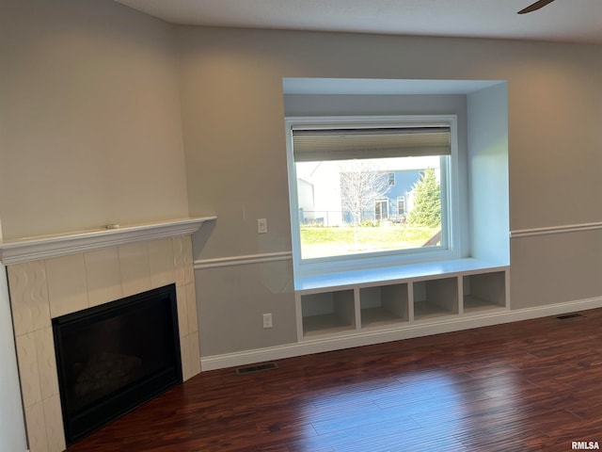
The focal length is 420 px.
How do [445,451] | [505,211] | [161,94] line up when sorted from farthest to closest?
[505,211] > [161,94] > [445,451]

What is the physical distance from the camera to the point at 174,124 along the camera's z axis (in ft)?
10.3

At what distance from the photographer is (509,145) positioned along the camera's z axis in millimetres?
3957

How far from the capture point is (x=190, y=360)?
10.6 feet

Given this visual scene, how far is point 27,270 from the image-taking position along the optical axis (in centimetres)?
221

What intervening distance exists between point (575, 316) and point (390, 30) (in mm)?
3242

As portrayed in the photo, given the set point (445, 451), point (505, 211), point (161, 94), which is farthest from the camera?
point (505, 211)

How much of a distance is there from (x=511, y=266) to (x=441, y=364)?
142 centimetres

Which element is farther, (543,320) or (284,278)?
(543,320)

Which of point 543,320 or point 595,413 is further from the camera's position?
point 543,320

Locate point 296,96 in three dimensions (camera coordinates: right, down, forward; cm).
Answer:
(-4, -120, 395)

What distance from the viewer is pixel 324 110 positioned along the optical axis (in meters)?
4.03

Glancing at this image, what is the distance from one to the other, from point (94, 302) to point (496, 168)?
365 cm

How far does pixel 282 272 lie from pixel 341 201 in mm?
1158

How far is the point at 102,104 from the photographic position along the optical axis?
267 centimetres

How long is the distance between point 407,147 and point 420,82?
2.46 ft

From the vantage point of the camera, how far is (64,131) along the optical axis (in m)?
2.45

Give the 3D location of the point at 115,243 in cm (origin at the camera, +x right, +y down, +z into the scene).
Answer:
(-114, 11, 261)

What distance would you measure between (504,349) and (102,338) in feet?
10.0

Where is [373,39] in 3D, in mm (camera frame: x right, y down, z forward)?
(604, -1546, 3510)

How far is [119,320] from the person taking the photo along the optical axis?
2807 millimetres

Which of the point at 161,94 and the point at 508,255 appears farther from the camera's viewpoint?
the point at 508,255

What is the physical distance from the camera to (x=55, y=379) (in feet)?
7.73
